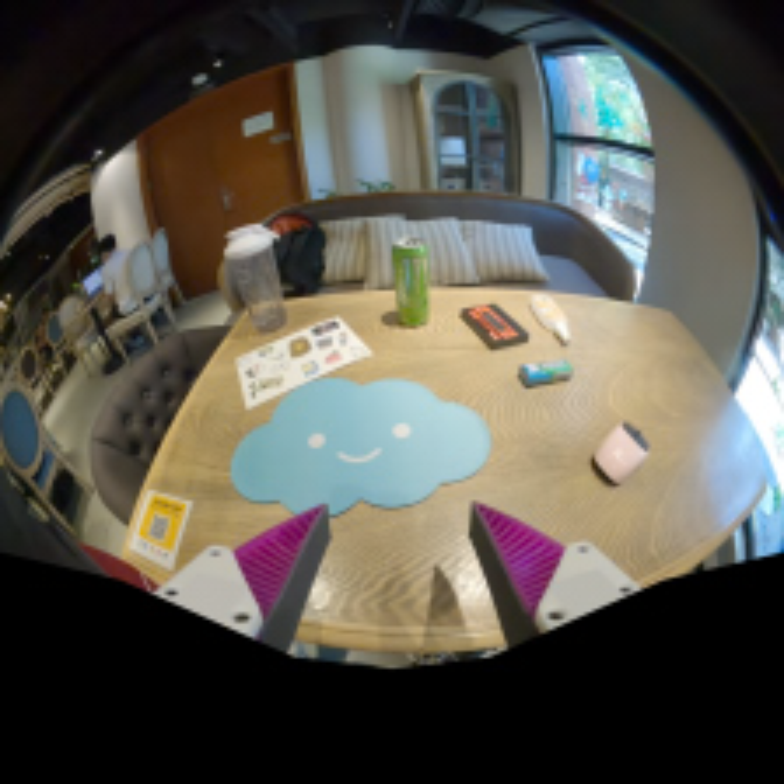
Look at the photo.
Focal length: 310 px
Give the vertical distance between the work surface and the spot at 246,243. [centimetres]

about 19.3 cm

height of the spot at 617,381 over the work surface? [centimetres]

about 0.0 cm

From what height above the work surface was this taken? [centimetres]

about 29.7 cm

